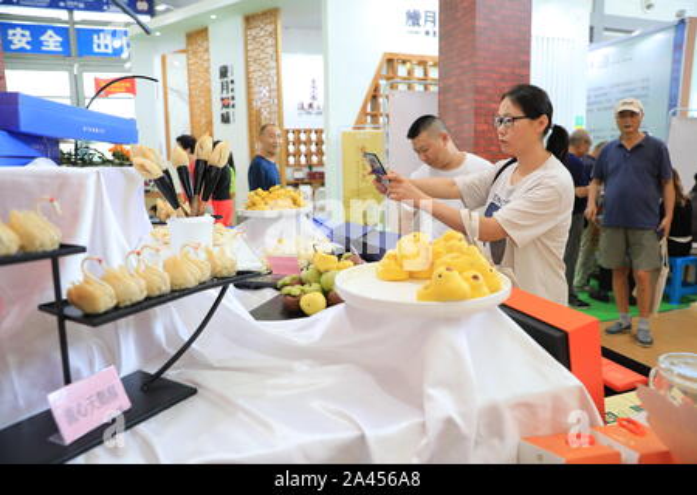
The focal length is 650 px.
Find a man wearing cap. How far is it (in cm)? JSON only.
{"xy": [632, 212], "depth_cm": 430.0}
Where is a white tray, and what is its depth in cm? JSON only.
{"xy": [405, 294], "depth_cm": 153.8}
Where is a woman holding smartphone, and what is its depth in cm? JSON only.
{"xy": [511, 195], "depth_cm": 248.3}
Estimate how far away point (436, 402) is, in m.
1.402
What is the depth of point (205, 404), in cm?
152.2
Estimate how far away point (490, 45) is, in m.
6.202
